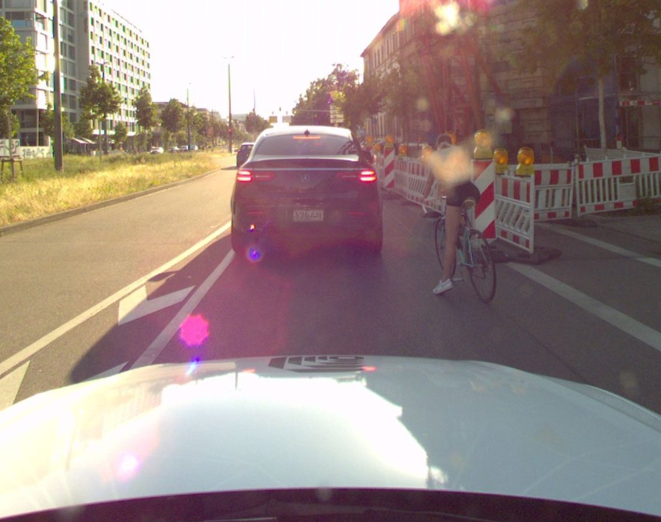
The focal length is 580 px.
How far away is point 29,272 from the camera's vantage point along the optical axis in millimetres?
6926

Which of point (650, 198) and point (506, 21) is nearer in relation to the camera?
point (650, 198)

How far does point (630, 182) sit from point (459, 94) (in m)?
6.68

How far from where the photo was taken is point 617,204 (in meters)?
10.7

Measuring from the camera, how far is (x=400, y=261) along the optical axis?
748 cm

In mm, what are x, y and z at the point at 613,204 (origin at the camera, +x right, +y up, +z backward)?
(5069, 1065, -10705)

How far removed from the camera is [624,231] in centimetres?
966

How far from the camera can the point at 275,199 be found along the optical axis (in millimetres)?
7089

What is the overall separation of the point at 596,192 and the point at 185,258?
783 centimetres

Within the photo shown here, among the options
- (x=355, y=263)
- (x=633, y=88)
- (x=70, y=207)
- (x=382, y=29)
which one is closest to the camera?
(x=355, y=263)

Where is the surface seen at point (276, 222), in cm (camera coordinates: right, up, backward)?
(-67, 49, -716)

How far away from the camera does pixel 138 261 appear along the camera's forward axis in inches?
296

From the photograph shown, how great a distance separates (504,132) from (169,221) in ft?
29.6

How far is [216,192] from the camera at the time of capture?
16.9 metres

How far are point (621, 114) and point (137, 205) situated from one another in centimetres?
1225

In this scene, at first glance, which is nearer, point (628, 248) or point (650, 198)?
point (628, 248)

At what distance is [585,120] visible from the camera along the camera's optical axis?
54.2 feet

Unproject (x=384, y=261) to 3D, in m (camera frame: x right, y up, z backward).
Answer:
(0.66, 0.04, -7.51)

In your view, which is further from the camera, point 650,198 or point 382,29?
point 382,29

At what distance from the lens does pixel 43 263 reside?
745 cm

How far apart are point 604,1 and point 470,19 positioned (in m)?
4.81

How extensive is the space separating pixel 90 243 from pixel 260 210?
3.14 m

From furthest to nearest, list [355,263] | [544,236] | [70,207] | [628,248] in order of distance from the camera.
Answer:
1. [70,207]
2. [544,236]
3. [628,248]
4. [355,263]
